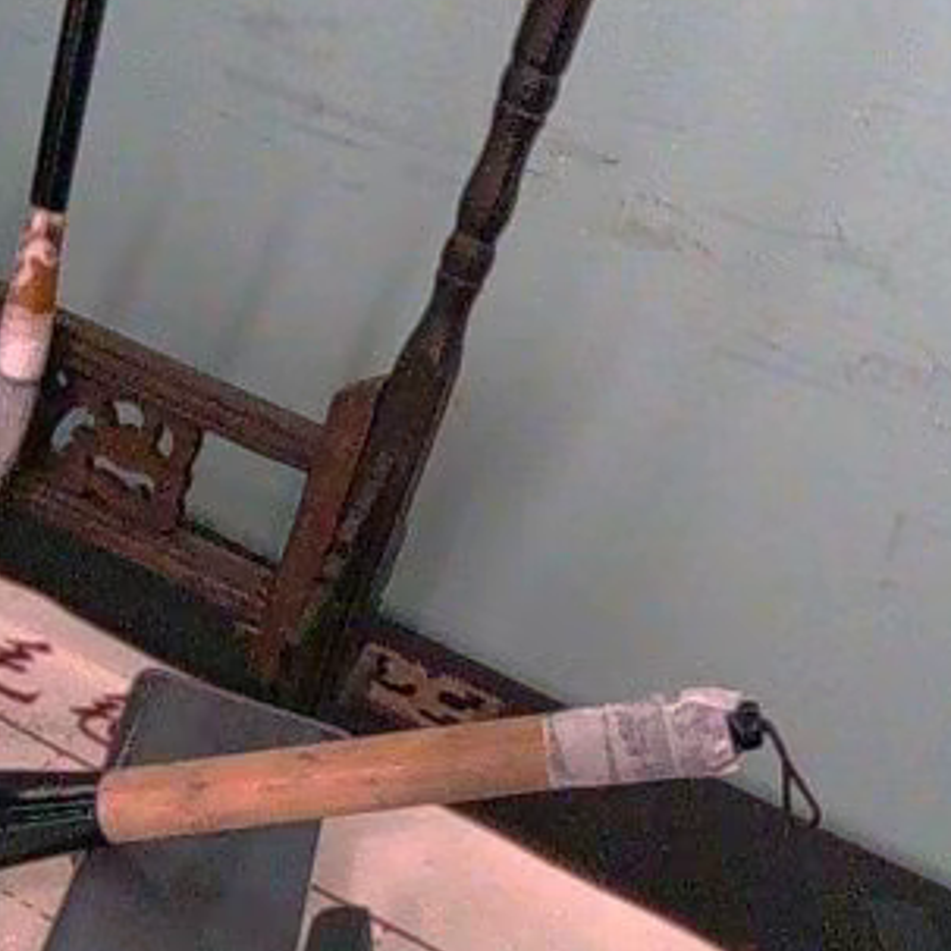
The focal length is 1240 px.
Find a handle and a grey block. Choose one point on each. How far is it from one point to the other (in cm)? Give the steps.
Handle: at (657, 739), depth ≈ 20.5 cm
Grey block: at (177, 936), depth ≈ 22.1 cm
Gap in the image plane ≈ 9.3 cm
Depth gap = 22.1 - 20.5 = 1.6 cm
Total distance = √(gap in the image plane² + depth gap²) = √(9.3² + 1.6²) = 9.4 cm
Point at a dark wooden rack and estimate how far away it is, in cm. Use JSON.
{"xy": [127, 419], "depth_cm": 33.6}
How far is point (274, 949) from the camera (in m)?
0.22
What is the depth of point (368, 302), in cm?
42.9
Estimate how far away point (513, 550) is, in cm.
44.6
